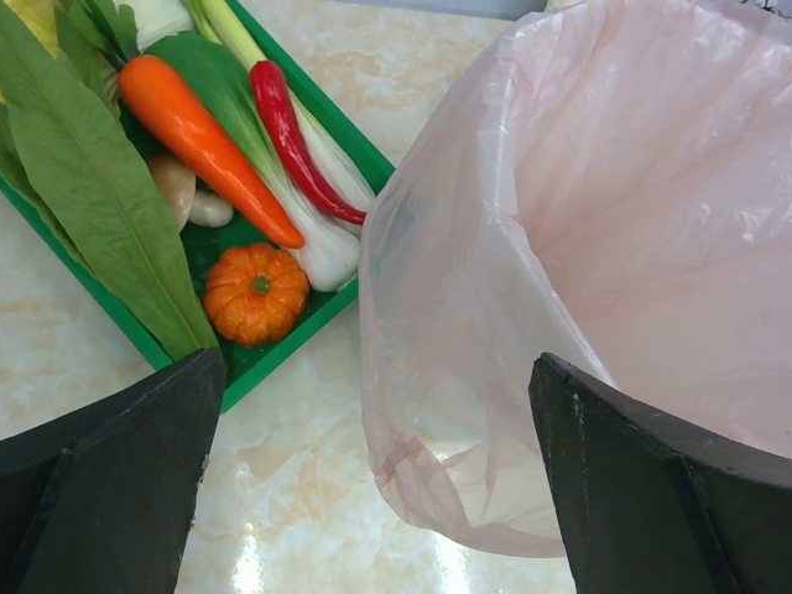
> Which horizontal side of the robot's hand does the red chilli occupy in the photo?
Left.
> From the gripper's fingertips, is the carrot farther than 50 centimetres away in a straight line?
Nope.
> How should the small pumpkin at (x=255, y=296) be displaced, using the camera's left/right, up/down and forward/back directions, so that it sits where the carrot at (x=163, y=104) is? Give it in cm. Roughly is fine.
6 centimetres to the left; 13 centimetres up; 2 centimetres back.
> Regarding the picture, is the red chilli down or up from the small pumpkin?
Up.
